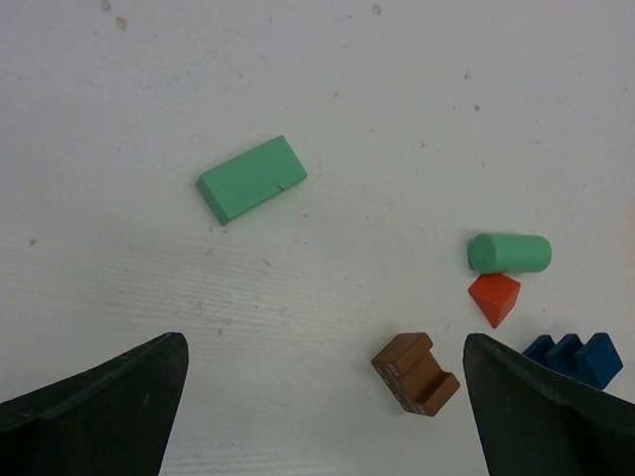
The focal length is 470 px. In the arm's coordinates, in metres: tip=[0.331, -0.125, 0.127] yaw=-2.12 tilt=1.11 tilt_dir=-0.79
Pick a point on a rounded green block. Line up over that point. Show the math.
Rounded green block: at (495, 252)
Going straight down, the gripper lands at: (229, 376)
Error right in the picture ≈ 0.176 m
Error up in the picture ≈ 0.089 m
Picture right, in the arm's axes = (cos(yaw), sin(yaw)) = (cos(-2.12), sin(-2.12)) = (-0.522, -0.853)
Picture up, in the arm's axes = (-sin(yaw), cos(yaw)) = (0.853, -0.522)
Move = error right · picture right + error up · picture up = 0.176 · (-0.522, -0.853) + 0.089 · (0.853, -0.522) = (-0.016, -0.197) m
Goal = tip + move = (0.331, -0.125) + (-0.016, -0.197) = (0.315, -0.322) m
Distance to move = √((-0.016)² + (-0.197)²) = 0.198 m
Already lined up (within 0.02 m)? 0.198 ≥ 0.02, so no
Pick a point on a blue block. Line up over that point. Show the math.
Blue block: at (599, 363)
Going straight down, the gripper lands at: (229, 376)
Error right in the picture ≈ 0.242 m
Error up in the picture ≈ 0.011 m
Picture right, in the arm's axes = (cos(yaw), sin(yaw)) = (cos(-2.12), sin(-2.12)) = (-0.522, -0.853)
Picture up, in the arm's axes = (-sin(yaw), cos(yaw)) = (0.853, -0.522)
Move = error right · picture right + error up · picture up = 0.242 · (-0.522, -0.853) + 0.011 · (0.853, -0.522) = (-0.117, -0.212) m
Goal = tip + move = (0.331, -0.125) + (-0.117, -0.212) = (0.214, -0.337) m
Distance to move = √((-0.117)² + (-0.212)²) = 0.242 m
Already lined up (within 0.02 m)? 0.242 ≥ 0.02, so no
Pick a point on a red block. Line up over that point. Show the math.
Red block: at (495, 292)
Going straight down, the gripper lands at: (229, 376)
Error right in the picture ≈ 0.190 m
Error up in the picture ≈ 0.065 m
Picture right, in the arm's axes = (cos(yaw), sin(yaw)) = (cos(-2.12), sin(-2.12)) = (-0.522, -0.853)
Picture up, in the arm's axes = (-sin(yaw), cos(yaw)) = (0.853, -0.522)
Move = error right · picture right + error up · picture up = 0.190 · (-0.522, -0.853) + 0.065 · (0.853, -0.522) = (-0.044, -0.196) m
Goal = tip + move = (0.331, -0.125) + (-0.044, -0.196) = (0.287, -0.321) m
Distance to move = √((-0.044)² + (-0.196)²) = 0.201 m
Already lined up (within 0.02 m)? 0.201 ≥ 0.02, so no
